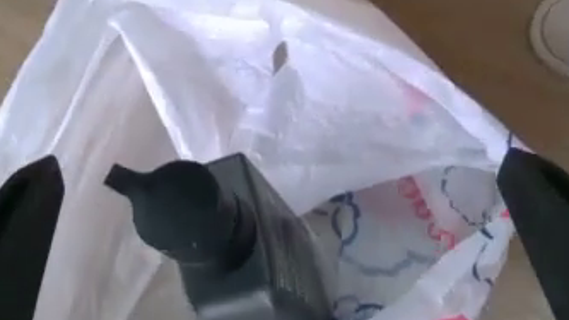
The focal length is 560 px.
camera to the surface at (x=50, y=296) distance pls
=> 11.7 inches
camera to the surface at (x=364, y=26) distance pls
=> 10.2 inches
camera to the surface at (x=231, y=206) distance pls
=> 6.9 inches
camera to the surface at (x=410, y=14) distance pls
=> 13.4 inches
